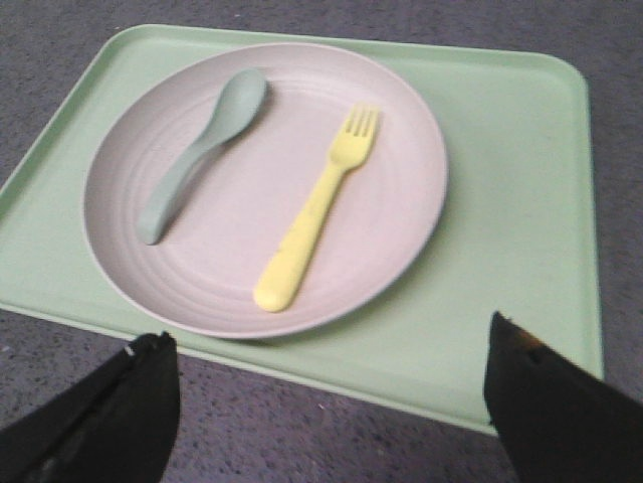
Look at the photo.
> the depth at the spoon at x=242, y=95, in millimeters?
362
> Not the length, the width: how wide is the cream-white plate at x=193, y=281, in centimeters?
22
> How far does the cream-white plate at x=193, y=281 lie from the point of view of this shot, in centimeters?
30
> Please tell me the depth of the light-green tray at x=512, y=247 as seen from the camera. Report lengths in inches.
11
